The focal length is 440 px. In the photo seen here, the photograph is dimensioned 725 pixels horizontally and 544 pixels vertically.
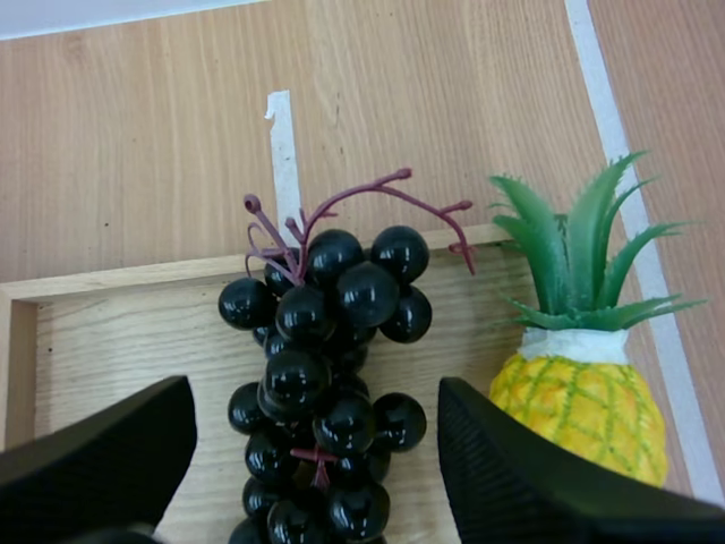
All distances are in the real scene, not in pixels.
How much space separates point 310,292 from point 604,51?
0.202 metres

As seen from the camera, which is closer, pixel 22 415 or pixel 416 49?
pixel 22 415

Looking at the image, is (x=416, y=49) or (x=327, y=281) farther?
(x=416, y=49)

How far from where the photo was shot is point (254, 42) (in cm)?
23.9

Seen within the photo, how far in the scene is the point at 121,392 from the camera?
0.199 meters

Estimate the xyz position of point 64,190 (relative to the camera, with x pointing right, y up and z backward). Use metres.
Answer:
(-0.158, 0.045, -0.229)

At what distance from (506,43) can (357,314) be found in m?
0.178

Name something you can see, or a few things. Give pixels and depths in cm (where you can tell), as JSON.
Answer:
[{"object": "reddish stem", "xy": [322, 207]}, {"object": "wooden tray", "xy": [114, 280], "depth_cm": 19.3}, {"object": "toy pineapple", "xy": [583, 401], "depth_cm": 13.4}]

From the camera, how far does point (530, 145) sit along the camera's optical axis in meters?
0.218

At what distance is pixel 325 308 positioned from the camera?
0.472 ft

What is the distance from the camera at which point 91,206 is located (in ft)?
0.742

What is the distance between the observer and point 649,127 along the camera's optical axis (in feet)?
0.708

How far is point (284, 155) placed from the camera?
22.5cm

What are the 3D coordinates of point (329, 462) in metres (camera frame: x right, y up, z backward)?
(-0.013, -0.066, -0.156)

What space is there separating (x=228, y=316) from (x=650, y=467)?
0.149 metres

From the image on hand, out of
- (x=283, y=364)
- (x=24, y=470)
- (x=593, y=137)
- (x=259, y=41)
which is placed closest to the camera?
(x=24, y=470)

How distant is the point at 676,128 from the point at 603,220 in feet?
0.379

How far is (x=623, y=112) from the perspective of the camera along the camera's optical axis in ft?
0.716
